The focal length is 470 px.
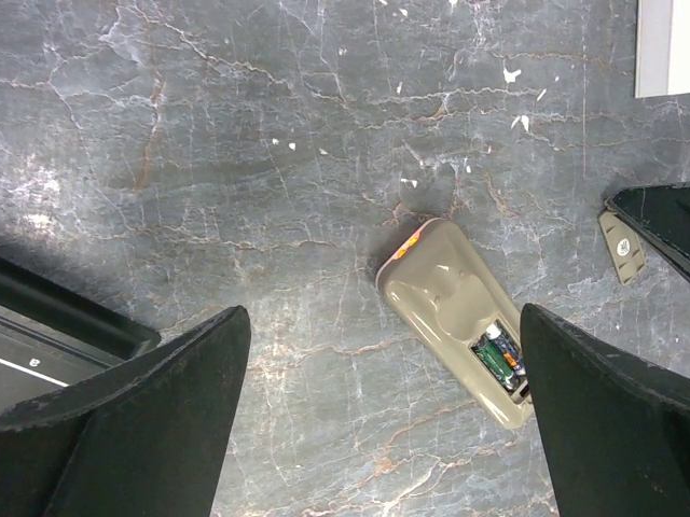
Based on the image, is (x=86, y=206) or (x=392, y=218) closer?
(x=86, y=206)

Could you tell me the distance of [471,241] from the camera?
0.788 feet

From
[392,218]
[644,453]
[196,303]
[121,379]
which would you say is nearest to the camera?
[644,453]

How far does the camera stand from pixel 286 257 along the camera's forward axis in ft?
0.681

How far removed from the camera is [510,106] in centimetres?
23.1

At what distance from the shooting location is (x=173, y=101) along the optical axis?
18.0 cm

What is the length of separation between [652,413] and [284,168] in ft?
0.530

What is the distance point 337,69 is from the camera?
19.8 centimetres

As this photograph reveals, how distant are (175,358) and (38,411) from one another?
0.030 meters

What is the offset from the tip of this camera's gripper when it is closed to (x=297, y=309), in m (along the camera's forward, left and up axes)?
(0.066, 0.034, -0.004)

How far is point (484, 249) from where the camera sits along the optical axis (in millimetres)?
244

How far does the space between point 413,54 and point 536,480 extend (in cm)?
27.6

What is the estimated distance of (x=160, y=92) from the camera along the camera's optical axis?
0.584 feet

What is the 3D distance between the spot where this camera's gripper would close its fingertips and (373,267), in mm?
76

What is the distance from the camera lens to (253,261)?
0.667 feet

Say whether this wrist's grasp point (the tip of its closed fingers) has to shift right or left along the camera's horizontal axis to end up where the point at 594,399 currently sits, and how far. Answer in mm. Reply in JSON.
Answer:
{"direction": "right", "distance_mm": 39}

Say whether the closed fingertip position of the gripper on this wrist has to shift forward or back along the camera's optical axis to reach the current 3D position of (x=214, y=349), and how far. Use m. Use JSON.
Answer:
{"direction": "back", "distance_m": 0.027}

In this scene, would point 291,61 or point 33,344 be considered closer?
point 33,344

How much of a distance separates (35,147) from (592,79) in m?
0.262

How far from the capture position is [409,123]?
21.4 cm

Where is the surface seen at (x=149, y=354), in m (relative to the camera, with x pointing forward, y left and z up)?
(0.108, 0.043, -0.022)

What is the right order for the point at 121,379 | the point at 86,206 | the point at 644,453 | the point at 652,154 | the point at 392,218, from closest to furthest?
the point at 644,453
the point at 121,379
the point at 86,206
the point at 392,218
the point at 652,154

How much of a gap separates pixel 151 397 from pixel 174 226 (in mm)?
110

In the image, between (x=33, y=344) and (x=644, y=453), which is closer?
(x=644, y=453)

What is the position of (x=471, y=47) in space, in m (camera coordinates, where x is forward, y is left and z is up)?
(0.217, -0.061, 0.101)

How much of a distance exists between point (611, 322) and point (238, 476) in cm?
24.6

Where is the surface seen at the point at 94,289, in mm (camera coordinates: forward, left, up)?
(185, 94, -12)
